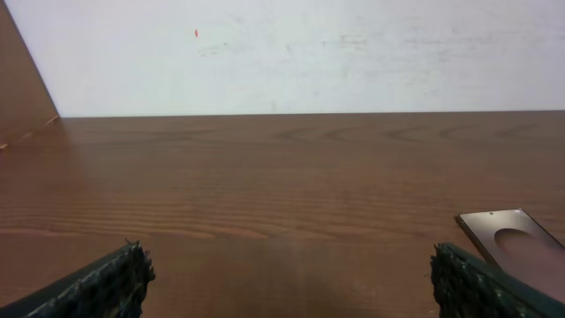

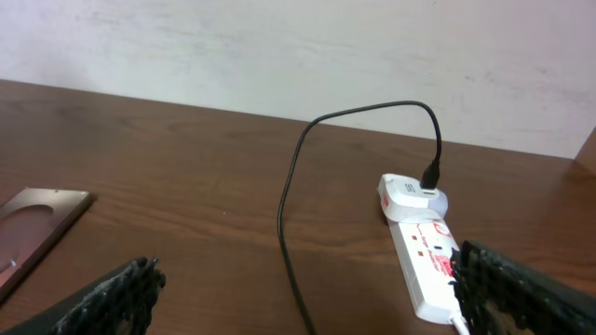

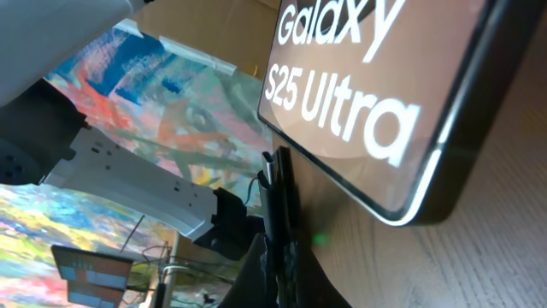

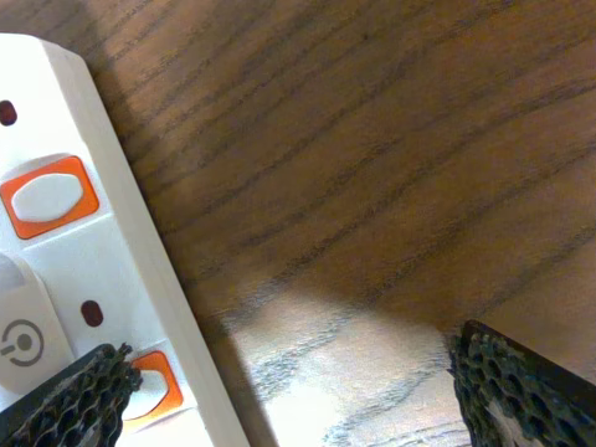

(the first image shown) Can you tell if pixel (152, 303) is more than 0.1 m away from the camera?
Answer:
yes
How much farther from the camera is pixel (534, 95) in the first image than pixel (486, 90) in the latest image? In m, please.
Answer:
0.472
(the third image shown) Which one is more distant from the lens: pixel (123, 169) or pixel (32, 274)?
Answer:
pixel (32, 274)
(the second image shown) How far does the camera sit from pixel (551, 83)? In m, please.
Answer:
0.552
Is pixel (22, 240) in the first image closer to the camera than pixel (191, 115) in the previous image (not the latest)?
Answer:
yes
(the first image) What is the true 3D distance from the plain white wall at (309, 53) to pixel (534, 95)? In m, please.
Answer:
0.463
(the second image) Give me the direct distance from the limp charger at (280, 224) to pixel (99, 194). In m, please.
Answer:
0.221
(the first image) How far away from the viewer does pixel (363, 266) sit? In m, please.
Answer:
0.282
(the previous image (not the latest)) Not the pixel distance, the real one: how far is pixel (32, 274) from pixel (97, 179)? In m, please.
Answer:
2.341
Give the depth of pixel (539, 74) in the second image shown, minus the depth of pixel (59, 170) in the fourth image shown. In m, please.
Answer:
0.447
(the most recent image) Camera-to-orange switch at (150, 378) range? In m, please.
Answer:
0.101
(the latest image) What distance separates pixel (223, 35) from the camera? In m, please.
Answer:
0.110
